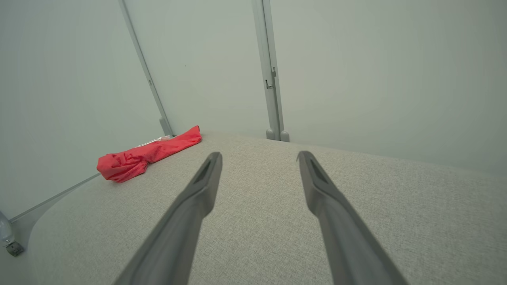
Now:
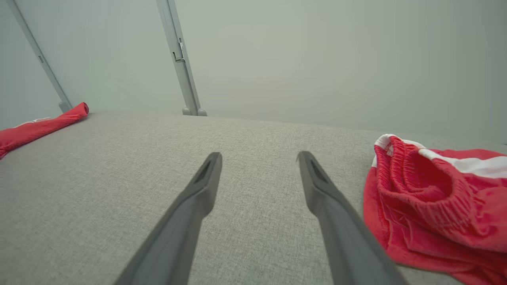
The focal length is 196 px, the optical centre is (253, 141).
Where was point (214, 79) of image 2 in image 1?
[303, 105]
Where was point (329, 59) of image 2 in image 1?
[445, 88]
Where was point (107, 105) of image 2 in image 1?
[198, 123]
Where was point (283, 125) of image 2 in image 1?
[408, 165]
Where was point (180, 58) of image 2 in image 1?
[271, 85]
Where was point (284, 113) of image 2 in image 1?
[380, 142]
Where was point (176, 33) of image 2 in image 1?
[271, 63]
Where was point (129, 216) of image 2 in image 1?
[290, 251]
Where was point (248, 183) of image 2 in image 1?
[402, 234]
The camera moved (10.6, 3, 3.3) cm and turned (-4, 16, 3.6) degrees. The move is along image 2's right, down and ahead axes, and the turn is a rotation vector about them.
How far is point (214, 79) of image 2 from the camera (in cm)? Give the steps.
Match in image 1: (303, 105)
Lens distortion: small
Corrected for the turn = (303, 105) rotated by (4, -16, -3.6) degrees = (245, 91)
Disparity in x = 245 - 214 = 31 px
Pixels from centre = 245 - 253 = -8 px
Depth = (focal length * move right - pixels from centre * move ahead) / disparity = (196 * 10.6 - (-8) * 3.3) / 31 = (2077.6 - (-26.4)) / 31 = 2104 / 31 = 67.9 cm
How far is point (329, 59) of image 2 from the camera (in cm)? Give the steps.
Match in image 1: (445, 88)
Lens distortion: too large to triangulate
Estimated depth ≈ 49.8 cm
